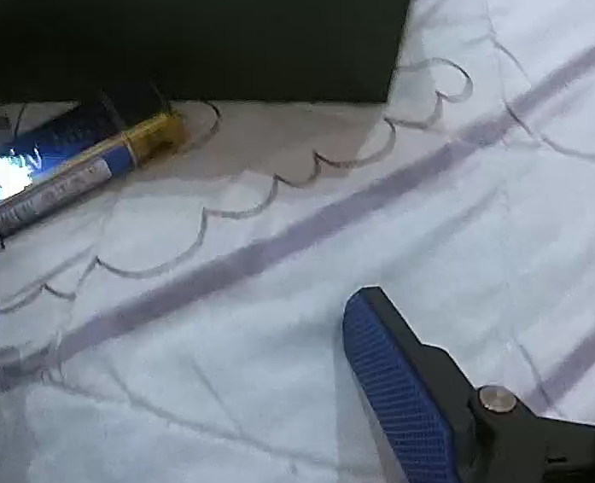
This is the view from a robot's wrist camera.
**distance from camera to the spot at pixel (443, 147)?**
14.7 centimeters

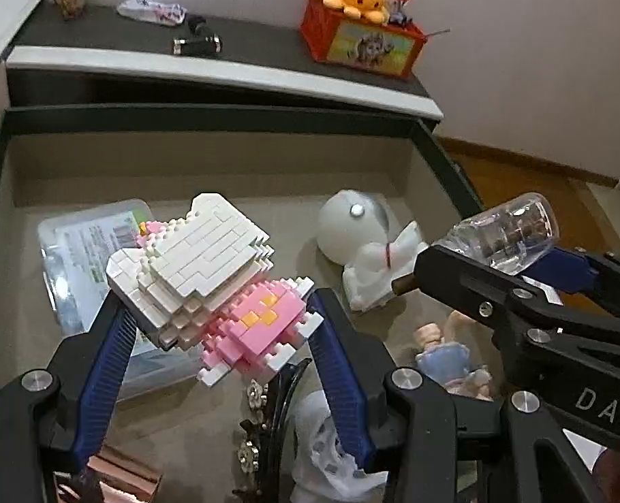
**distance from camera to the spot at pixel (535, 349)?**
9.6 centimeters

